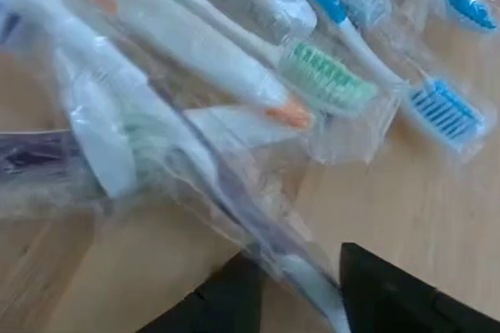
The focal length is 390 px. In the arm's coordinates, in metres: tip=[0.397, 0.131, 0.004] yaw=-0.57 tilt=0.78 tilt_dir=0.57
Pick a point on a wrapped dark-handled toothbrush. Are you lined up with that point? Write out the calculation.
Wrapped dark-handled toothbrush: pixel (298, 282)
Going straight down, the gripper lands at: (298, 256)
Gap right in the image ≈ 0.001 m
Gap up in the image ≈ -0.007 m
Image right, in the arm's axes = (cos(yaw), sin(yaw)) = (cos(-0.57), sin(-0.57)) = (0.842, -0.540)
Image up, in the arm's axes = (-sin(yaw), cos(yaw)) = (0.540, 0.842)
Move = gap right × image right + gap up × image up = 0.001 × (0.842, -0.540) + (-0.007) × (0.540, 0.842) = (-0.003, -0.006) m
Target = tip + move = (0.397, 0.131) + (-0.003, -0.006) = (0.394, 0.125) m
Distance to move = √((-0.003)² + (-0.006)²) = 0.007 m
Lined up (within 0.02 m)? 0.007 < 0.02, so yes
